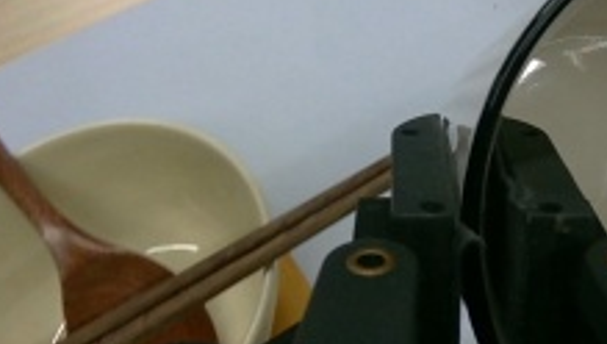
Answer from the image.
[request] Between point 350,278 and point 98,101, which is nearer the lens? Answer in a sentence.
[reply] Between point 350,278 and point 98,101, the nearer to the camera turns out to be point 350,278.
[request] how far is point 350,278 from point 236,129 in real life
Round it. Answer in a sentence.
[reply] The Euclidean distance from point 236,129 to point 350,278 measures 25 cm.
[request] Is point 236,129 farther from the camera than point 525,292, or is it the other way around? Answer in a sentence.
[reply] In this photo, of point 236,129 and point 525,292, the more distant one is point 236,129.
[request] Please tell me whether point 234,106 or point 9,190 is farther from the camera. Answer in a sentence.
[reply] Given point 234,106 and point 9,190, the farther one from the lens is point 234,106.
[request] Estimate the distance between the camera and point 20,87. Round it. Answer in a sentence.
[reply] Judging by eye, point 20,87 is 35 cm from the camera.
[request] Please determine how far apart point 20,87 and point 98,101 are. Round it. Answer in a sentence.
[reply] The distance separating point 20,87 and point 98,101 is roughly 5 cm.
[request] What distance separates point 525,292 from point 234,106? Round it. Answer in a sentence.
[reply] Measured in 3D, the distance from point 525,292 to point 234,106 is 26 cm.
